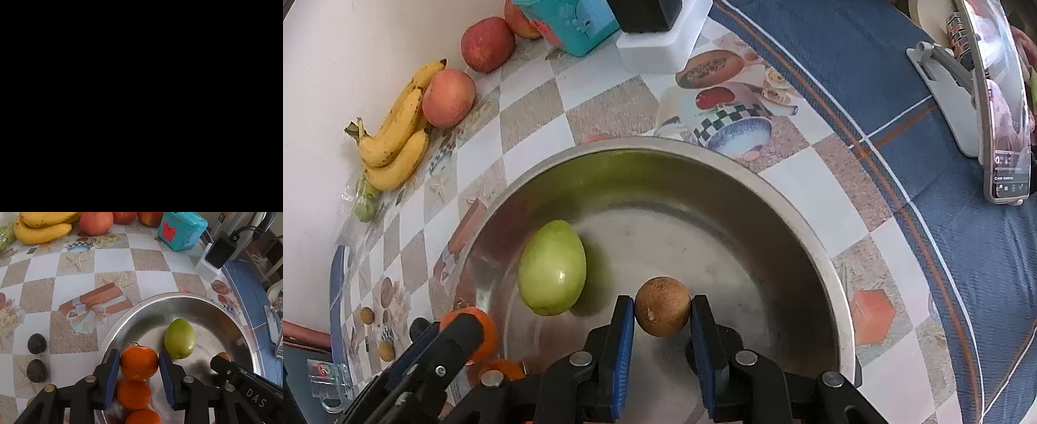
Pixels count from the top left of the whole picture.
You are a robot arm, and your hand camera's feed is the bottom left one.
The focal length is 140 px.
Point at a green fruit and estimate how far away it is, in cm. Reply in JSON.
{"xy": [179, 338], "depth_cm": 15.2}
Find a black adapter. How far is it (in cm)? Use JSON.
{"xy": [221, 250], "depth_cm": 19.6}
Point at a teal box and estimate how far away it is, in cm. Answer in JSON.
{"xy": [180, 227], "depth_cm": 21.6}
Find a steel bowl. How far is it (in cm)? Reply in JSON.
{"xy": [126, 316], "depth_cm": 15.1}
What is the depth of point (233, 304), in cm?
23.8
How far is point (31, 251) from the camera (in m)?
0.206
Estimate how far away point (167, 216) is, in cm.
22.3
